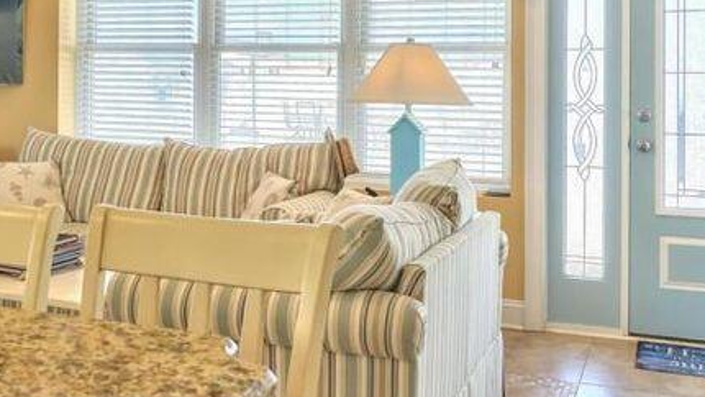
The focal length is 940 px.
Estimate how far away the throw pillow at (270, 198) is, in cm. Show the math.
Opposite edges: (281, 175), (251, 220)
Actual size ≈ 24.8 cm
Apparent size = √((281 − 251)² + (220 − 175)²) = 54 px
Depth = focal length × actual size / apparent size = 940 × 24.8 / 54 = 431.7 cm
